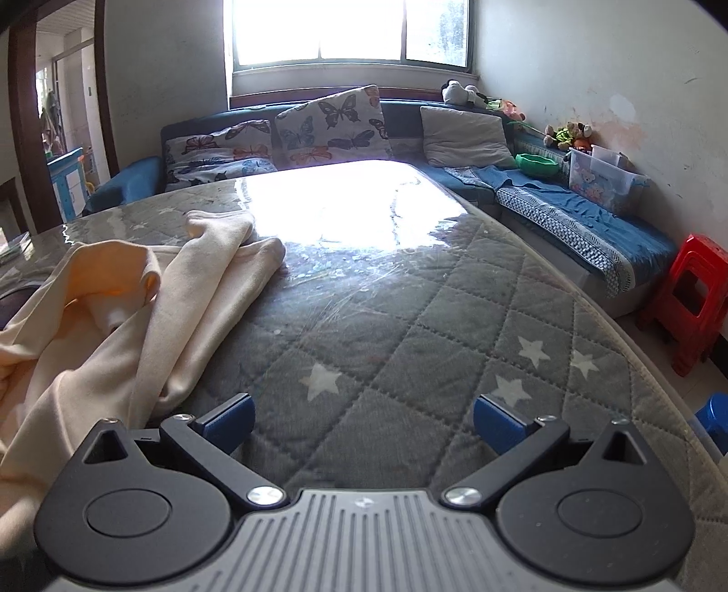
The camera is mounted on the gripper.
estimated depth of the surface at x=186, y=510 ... 1.9 inches
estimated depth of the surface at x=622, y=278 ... 37.8 inches
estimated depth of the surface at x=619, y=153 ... 48.0 inches
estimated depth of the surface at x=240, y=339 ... 7.6 inches
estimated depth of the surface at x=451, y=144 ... 71.2 inches
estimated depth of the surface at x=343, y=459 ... 5.4 inches
